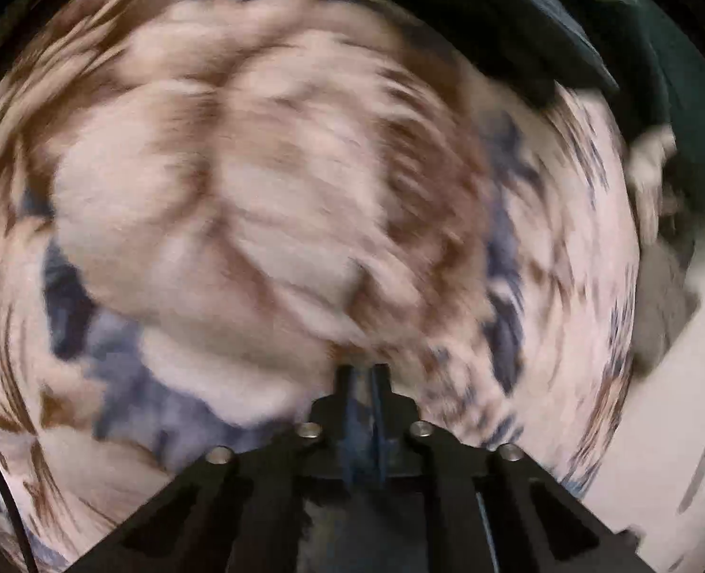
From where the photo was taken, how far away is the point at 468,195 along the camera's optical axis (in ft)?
0.386

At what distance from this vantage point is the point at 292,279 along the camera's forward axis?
90 millimetres

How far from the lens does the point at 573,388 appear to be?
0.184 m

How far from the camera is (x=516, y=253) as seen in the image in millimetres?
133

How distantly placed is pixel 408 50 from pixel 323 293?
121 mm

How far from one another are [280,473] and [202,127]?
10.3 cm

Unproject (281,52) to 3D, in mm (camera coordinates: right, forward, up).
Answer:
(-28, 80, 89)

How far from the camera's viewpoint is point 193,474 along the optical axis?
5.5cm

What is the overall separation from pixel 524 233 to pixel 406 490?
137 mm

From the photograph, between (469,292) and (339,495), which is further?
(469,292)

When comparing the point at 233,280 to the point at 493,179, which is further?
the point at 493,179

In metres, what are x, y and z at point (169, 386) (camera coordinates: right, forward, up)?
(-0.057, 0.073, -0.031)

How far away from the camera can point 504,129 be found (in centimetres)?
13.1

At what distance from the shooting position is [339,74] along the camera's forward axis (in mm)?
90

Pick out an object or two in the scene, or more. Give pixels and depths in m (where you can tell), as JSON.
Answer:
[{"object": "blanket", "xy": [262, 211], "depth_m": 0.084}, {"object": "dark folded garment", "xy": [547, 35]}]

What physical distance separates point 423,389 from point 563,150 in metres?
0.213

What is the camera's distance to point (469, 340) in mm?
123

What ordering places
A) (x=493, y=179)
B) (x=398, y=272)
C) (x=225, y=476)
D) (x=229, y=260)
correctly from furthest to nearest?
1. (x=493, y=179)
2. (x=398, y=272)
3. (x=229, y=260)
4. (x=225, y=476)
